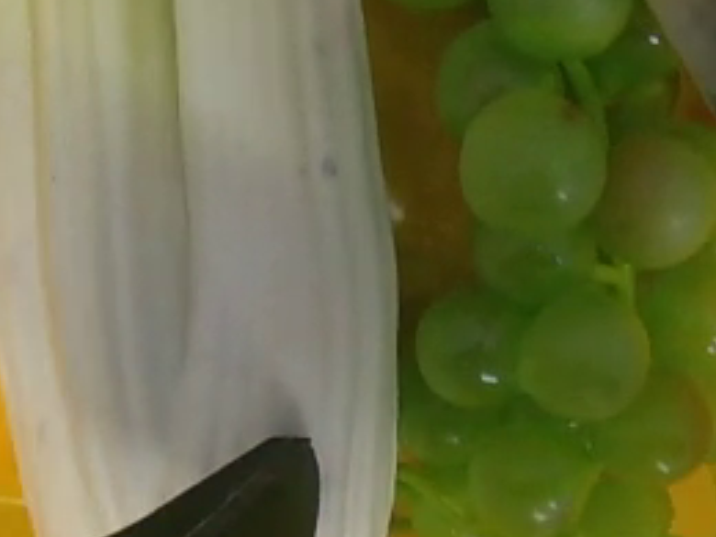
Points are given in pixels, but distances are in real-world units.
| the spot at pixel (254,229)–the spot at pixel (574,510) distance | 6.1cm. |
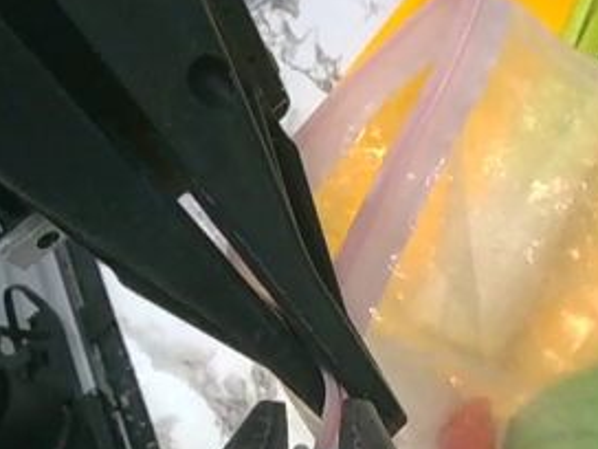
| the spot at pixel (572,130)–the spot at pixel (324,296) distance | 13.3cm. |
